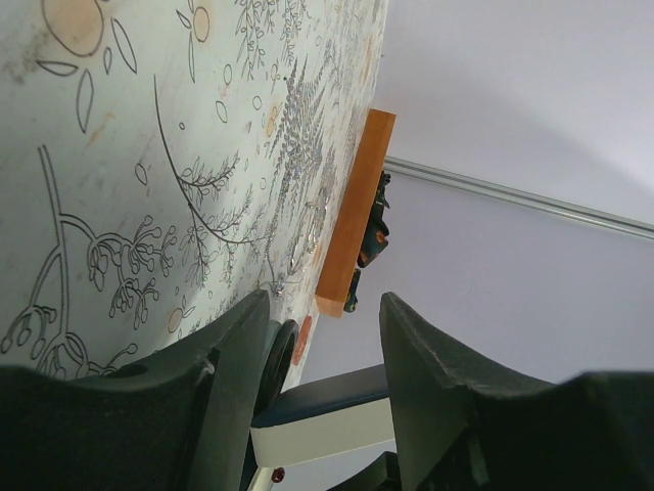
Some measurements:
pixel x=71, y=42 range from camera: 6.4 centimeters
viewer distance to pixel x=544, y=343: 92.6 centimeters
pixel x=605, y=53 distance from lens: 53.8 centimeters
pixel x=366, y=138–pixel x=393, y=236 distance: 34.9 centimeters
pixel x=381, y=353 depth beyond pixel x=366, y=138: 23.3 centimeters
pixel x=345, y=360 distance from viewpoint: 91.9 centimeters
